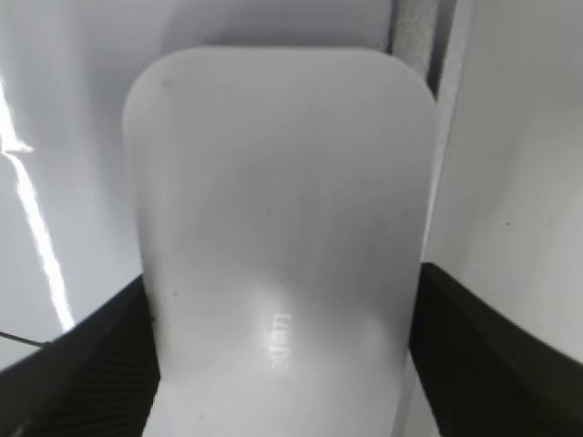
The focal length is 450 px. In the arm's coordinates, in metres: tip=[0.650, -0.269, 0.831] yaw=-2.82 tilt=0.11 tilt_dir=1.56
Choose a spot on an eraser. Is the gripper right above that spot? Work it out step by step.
Eraser: at (278, 237)
Going straight down, the gripper lands at: (289, 295)
Offset right in the picture ≈ -0.002 m
Offset up in the picture ≈ 0.028 m
Picture right, in the arm's axes = (cos(yaw), sin(yaw)) = (cos(-2.82), sin(-2.82)) = (-0.949, -0.316)
Picture up, in the arm's axes = (-sin(yaw), cos(yaw)) = (0.316, -0.949)
Move = offset right × picture right + offset up × picture up = -0.002 × (-0.949, -0.316) + 0.028 × (0.316, -0.949) = (0.011, -0.026) m
New position = tip + move = (0.650, -0.269) + (0.011, -0.026) = (0.661, -0.295) m
Distance to move = √(0.011² + (-0.026)²) = 0.028 m
Lined up (within 0.02 m)? 0.028 ≥ 0.02, so no
